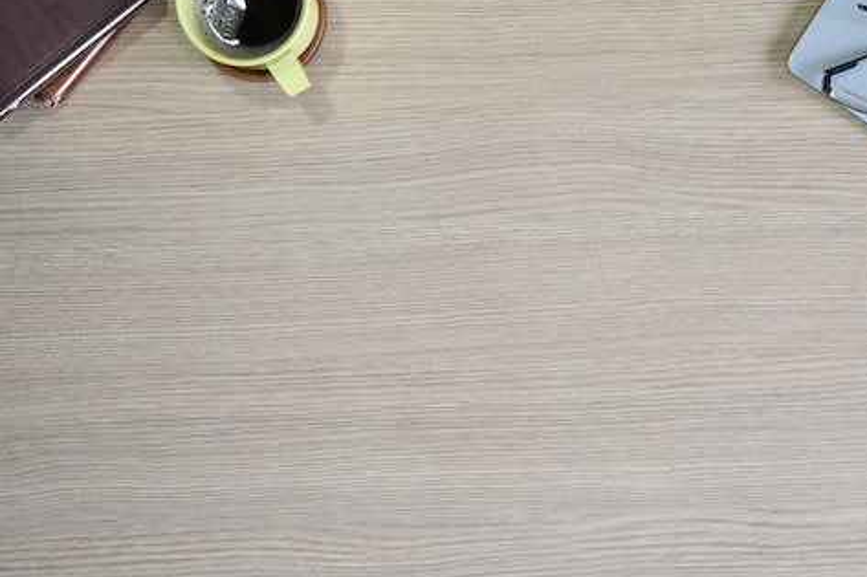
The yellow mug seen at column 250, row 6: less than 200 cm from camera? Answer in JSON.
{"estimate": true}
